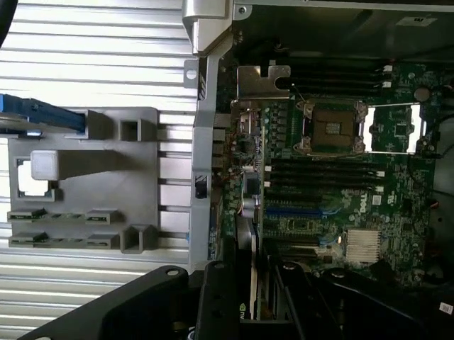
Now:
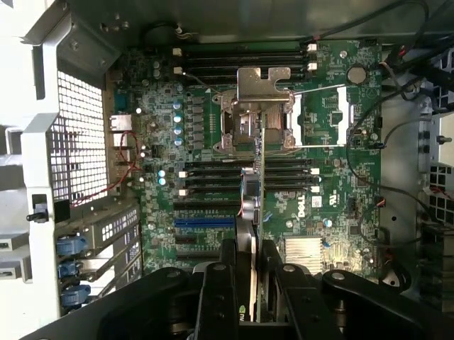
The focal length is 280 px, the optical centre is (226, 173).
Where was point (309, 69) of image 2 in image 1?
[384, 86]
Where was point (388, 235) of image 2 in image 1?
[433, 234]
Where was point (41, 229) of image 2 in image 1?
[200, 204]
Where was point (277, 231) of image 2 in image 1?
[341, 223]
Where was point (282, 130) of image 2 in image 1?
[353, 137]
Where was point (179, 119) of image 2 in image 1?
[267, 120]
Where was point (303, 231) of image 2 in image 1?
[362, 225]
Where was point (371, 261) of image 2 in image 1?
[420, 254]
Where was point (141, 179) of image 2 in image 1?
[230, 170]
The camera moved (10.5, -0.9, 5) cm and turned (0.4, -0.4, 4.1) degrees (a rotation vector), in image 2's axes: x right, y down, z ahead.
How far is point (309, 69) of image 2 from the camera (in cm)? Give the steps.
Match in image 1: (384, 86)
Lens distortion: small
With the camera's turn undone = (384, 86) rotated by (-0.4, 0.4, -4.1) degrees = (380, 77)
Disparity in x = 380 - 309 = 71 px
Pixels from centre = 380 - 226 = 154 px
Depth = (focal length · move right - pixels from centre · move ahead) / disparity = (280 · 10.5 - 154 · 5) / 71 = (2940 - 770) / 71 = 2170 / 71 = 30.6 cm
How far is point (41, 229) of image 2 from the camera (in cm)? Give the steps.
Match in image 1: (200, 204)
Lens distortion: small
With the camera's turn undone = (200, 204) rotated by (-0.4, 0.4, -4.1) degrees = (204, 208)
Disparity in x = 204 - 41 = 163 px
Pixels from centre = 204 - 226 = -22 px
Depth = (focal length · move right - pixels from centre · move ahead) / disparity = (280 · 10.5 - (-22) · 5) / 163 = (2940 - (-110)) / 163 = 3050 / 163 = 18.7 cm
